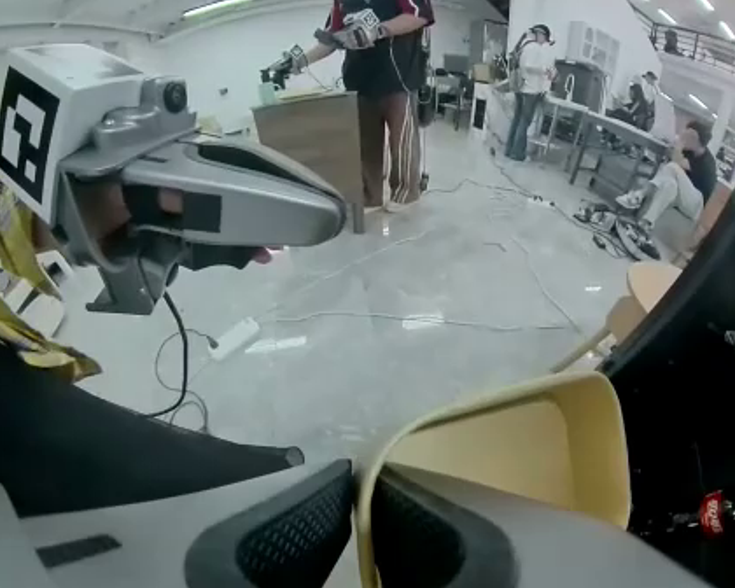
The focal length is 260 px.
1. Is the spot at pixel 499,133 out past 1 metre from the camera? Write 1 for yes and 0 for no.
1
2. How far off is the spot at pixel 567,364 from the spot at pixel 464,165 (m)?
2.25
3. Taking depth into account, what's the distance between the spot at pixel 277,231 and the spot at pixel 499,133 (m)?
3.91
4. between the spot at pixel 567,364 and the spot at pixel 196,286 which is further from camera
spot at pixel 196,286
5. Between the spot at pixel 396,217 and the spot at pixel 350,307, how far is it (m)?
0.82
6. How far off is the spot at pixel 396,217 from whoever took this picture (m)?
1.70
7. Along the viewing direction, how far away is the spot at pixel 277,231 (m)?
0.12
